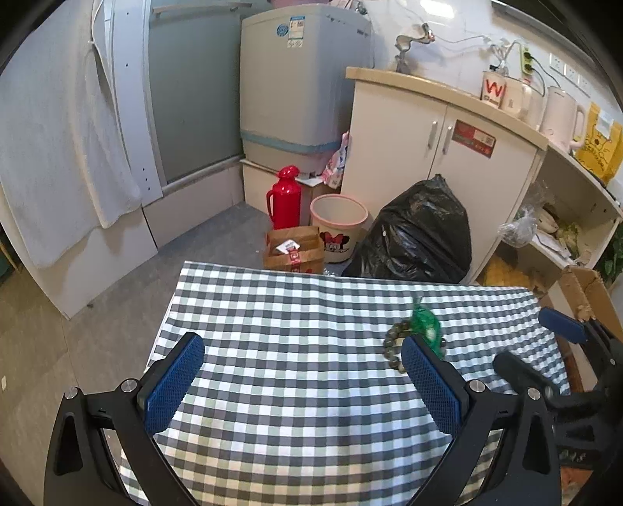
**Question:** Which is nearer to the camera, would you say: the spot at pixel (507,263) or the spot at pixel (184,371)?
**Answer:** spot at pixel (184,371)

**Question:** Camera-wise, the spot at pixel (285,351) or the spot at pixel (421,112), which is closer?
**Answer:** spot at pixel (285,351)

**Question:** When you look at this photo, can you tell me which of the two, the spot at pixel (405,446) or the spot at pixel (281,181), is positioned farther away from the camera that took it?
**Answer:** spot at pixel (281,181)

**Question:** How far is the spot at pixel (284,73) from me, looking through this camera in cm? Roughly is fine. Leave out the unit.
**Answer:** 71

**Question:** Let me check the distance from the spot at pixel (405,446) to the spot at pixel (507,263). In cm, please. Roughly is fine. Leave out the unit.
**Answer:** 117

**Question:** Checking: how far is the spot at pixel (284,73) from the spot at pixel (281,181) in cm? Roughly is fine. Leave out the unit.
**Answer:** 46

